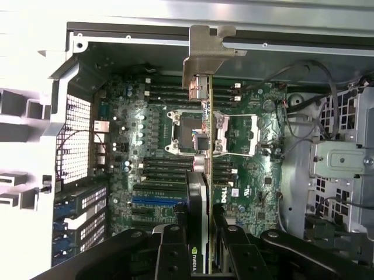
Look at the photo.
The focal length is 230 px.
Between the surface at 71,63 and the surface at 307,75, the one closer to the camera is the surface at 71,63.
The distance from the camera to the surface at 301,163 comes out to 15.4 in.
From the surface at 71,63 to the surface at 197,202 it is 8.1 in.
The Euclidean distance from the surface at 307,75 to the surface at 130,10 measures 12.2 in.
